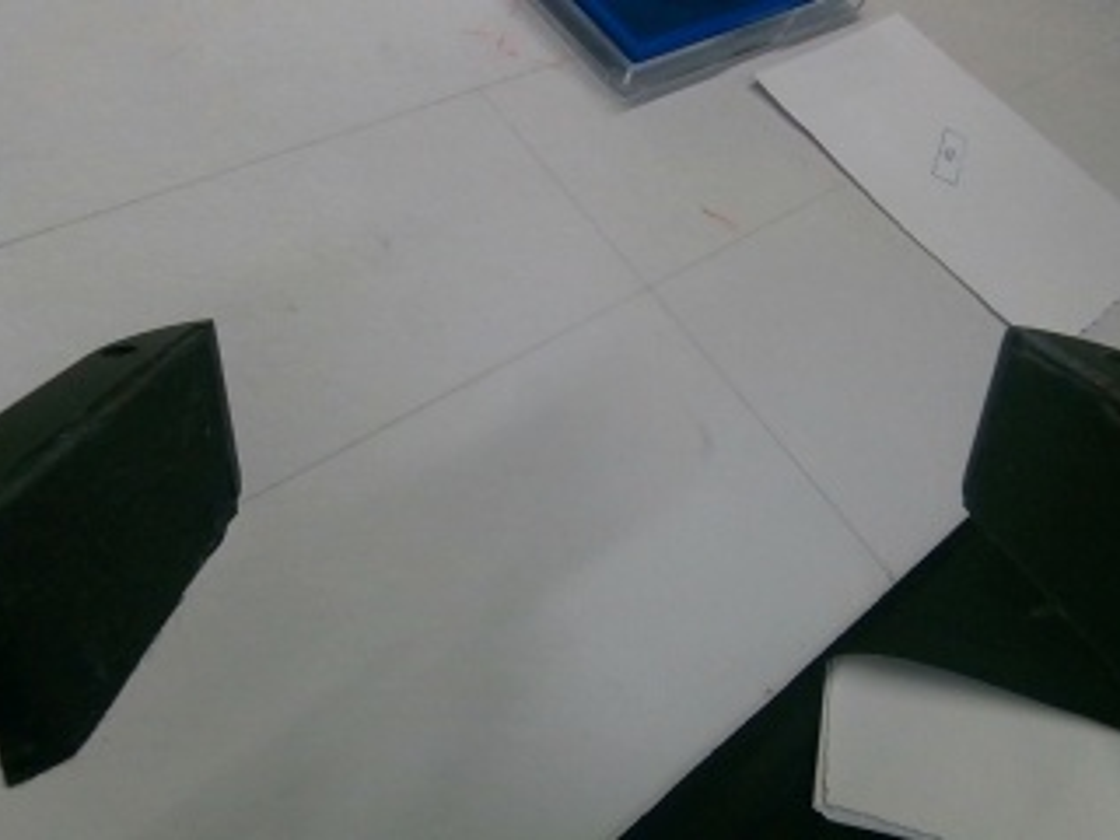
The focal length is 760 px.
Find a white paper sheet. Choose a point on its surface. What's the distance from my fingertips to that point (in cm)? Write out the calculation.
Where the fingertips would meet: at (583, 387), depth ~ 10.8 cm
White paper sheet: at (978, 187), depth ~ 28.4 cm
Forward = object depth - fingertip depth = 28.4 - 10.8 = 17.6 cm
Right of the fingertips ~ 15.7 cm
Down from the fingertips ~ -8.3 cm
Distance = sqrt(forward**2 + right**2 + down**2) = sqrt(17.6**2 + 15.7**2 + (-8.3)**2) = 25.0 cm
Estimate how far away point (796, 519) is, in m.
0.20
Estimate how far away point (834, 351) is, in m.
0.23
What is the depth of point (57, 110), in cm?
21.4
